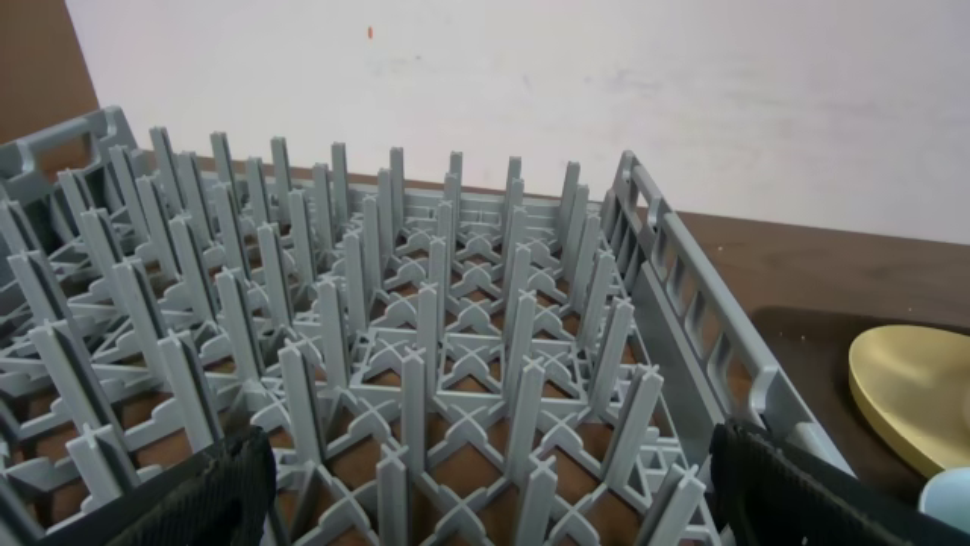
> if the hand moves 5.6 inches straight ahead, does it still fall short of the yellow plate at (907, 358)
yes
> Please report the left/right offset of the yellow plate from the gripper. Give it in inches. Digits only. Positive means right.
+12.7
